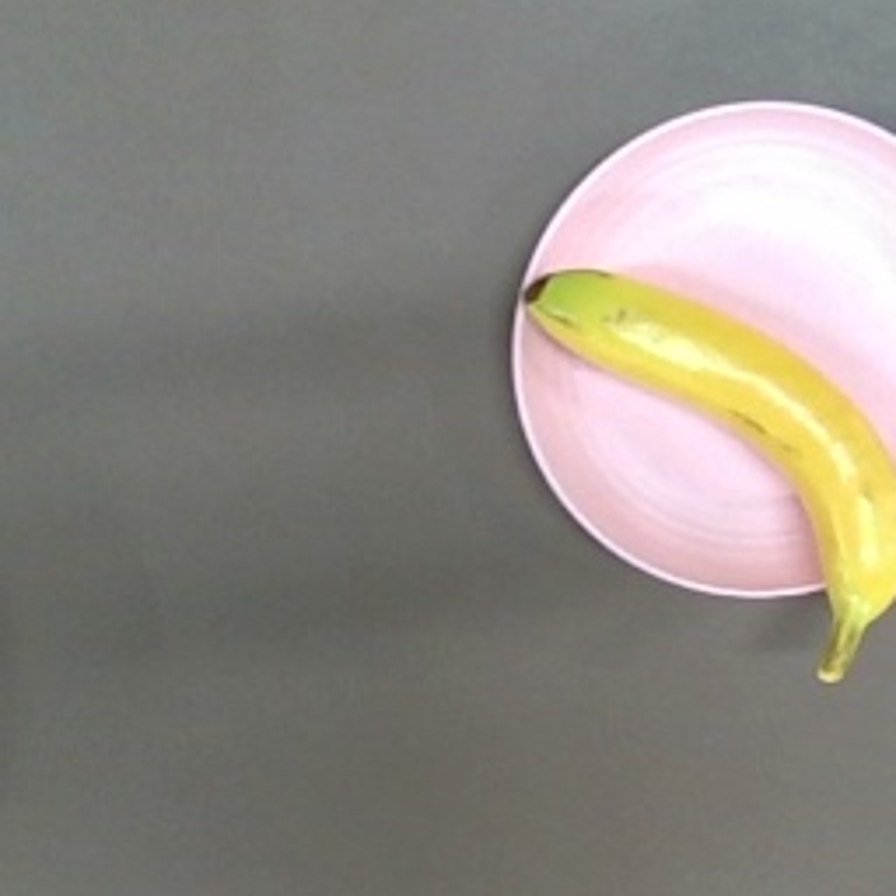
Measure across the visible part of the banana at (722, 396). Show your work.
Actual size ≈ 16.2 cm
Edge pixels: (627, 278), (888, 603)
Size in pixels = √((888 - 627)² + (603 - 278)²) = 417 px
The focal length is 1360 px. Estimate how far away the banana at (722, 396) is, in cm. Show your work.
Distance from the camera = focal length · actual size / size in pixels = 1360 · 16.2 / 417 = 52.8 cm
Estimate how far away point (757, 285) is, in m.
0.549
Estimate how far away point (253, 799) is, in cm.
63.0
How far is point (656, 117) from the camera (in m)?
0.536
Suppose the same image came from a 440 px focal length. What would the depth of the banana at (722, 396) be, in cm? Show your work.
Distance from the camera = focal length · actual size / size in pixels = 440 · 16.2 / 417 = 17.1 cm
